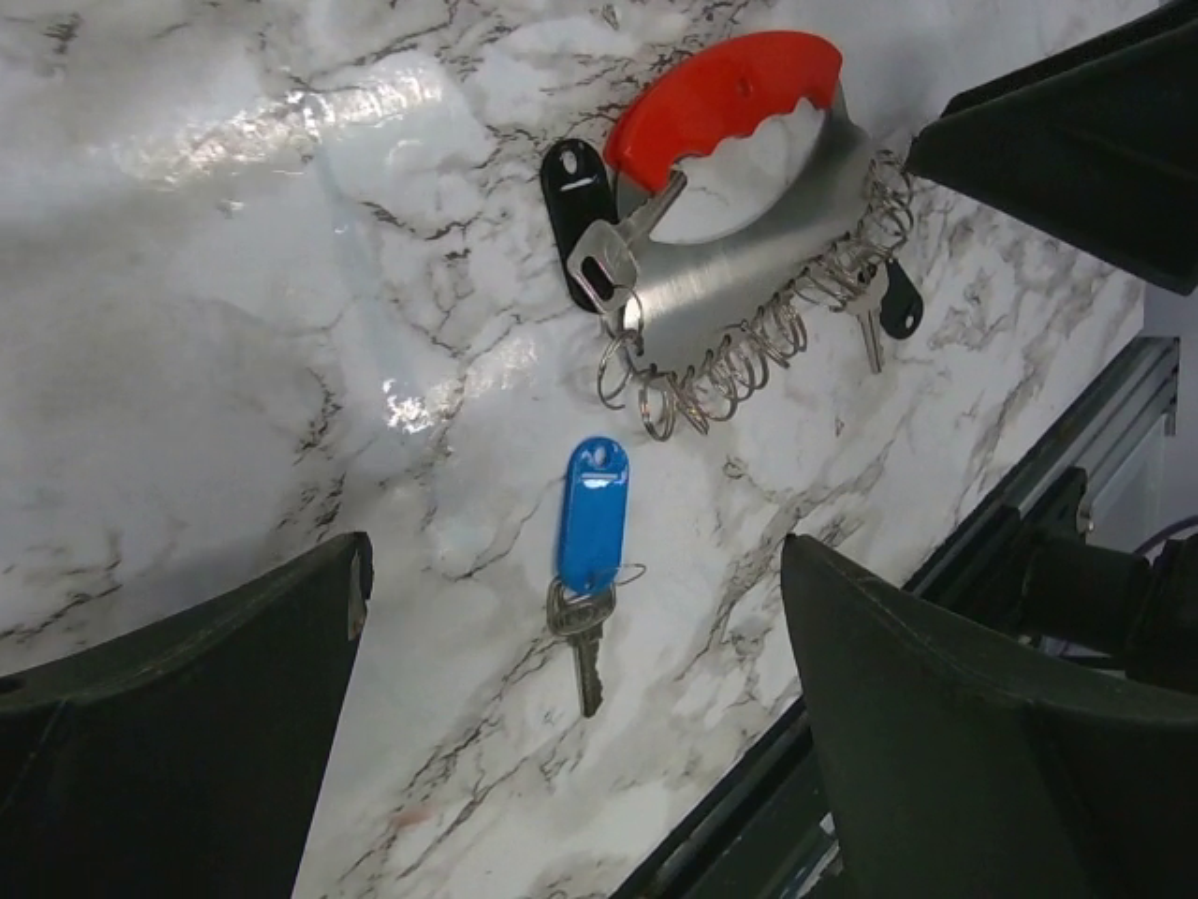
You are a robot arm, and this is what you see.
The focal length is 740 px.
Q1. Suppose the picture is drawn on a screen starting at its bottom row. Which shows up first, the blue-headed key at (588, 538) or the red handle?
A1. The blue-headed key.

Q2. If you read the image row by row starting at the bottom edge, which of the silver key at (605, 244) or the red handle comes up first?
A2. The silver key.

